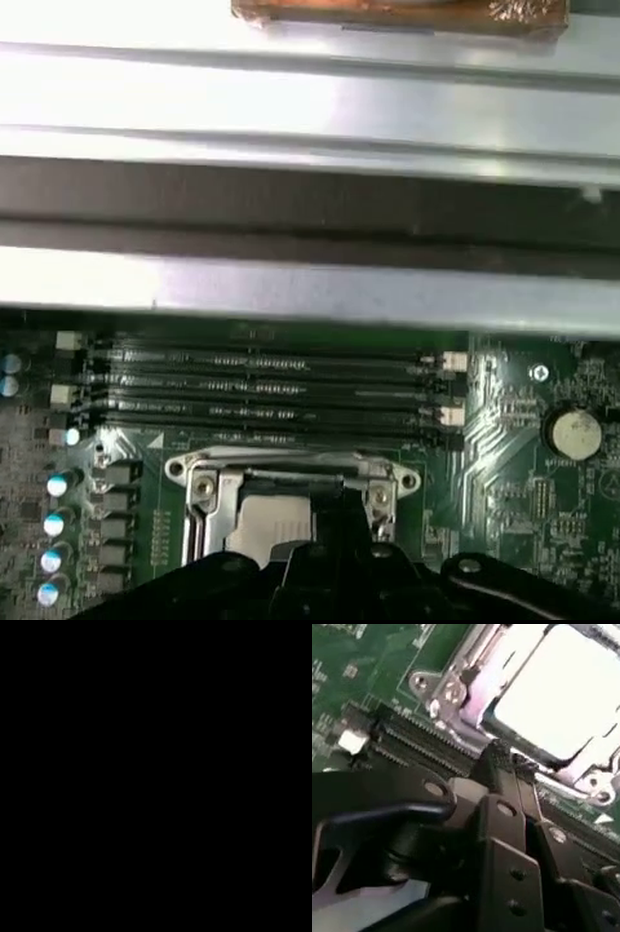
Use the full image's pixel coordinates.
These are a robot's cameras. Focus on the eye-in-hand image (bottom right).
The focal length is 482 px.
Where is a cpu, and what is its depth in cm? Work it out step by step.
Position in the image: (571, 691)
Edges: (533, 742), (601, 645)
Size in the image = √((601 − 533)² + (742 − 645)²) = 118 px
True size ≈ 4.4 cm
Distance = focal length × true size / size in the image = 482 × 4.4 / 118 = 18.0 cm
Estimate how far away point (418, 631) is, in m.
0.18
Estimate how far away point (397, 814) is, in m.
0.10
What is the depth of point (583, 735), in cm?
19.0
